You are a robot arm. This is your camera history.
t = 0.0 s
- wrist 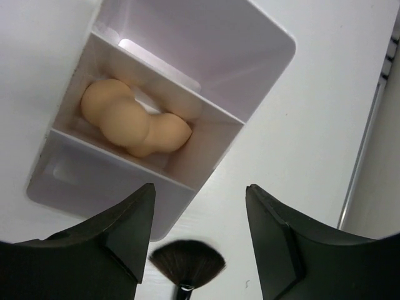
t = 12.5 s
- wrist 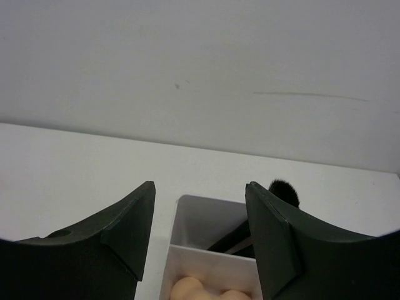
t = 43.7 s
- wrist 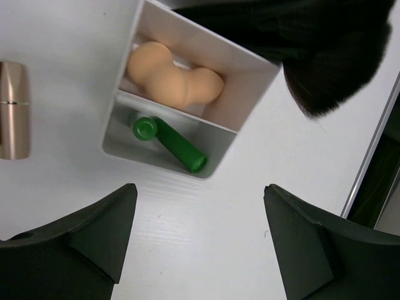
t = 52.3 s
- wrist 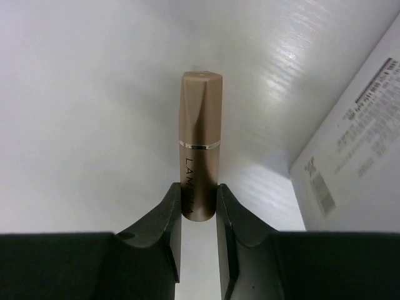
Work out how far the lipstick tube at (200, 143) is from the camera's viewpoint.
120 millimeters.
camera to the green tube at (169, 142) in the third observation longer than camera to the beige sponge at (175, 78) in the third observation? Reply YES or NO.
YES.
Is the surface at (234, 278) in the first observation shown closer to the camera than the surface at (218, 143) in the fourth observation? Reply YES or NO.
NO.
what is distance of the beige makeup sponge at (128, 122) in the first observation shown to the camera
164 millimeters.
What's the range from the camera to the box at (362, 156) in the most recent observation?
91 millimeters.
